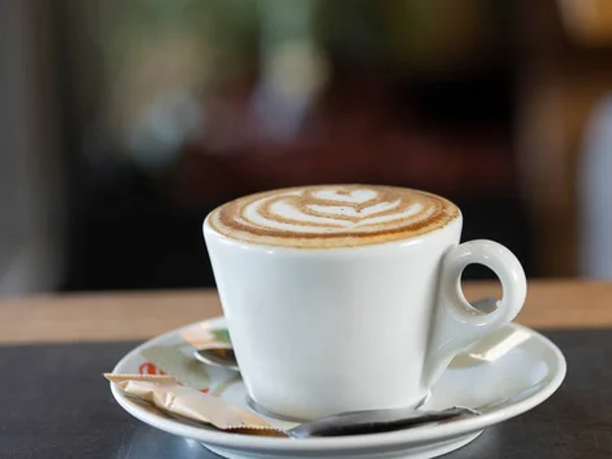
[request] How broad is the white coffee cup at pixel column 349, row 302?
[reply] Approx. 7.6 centimetres
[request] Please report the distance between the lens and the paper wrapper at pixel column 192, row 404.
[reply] Approx. 52.9 centimetres
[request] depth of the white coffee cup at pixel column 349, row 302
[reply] Approx. 52.1 centimetres
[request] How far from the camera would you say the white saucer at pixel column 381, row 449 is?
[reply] Approx. 50.1 centimetres
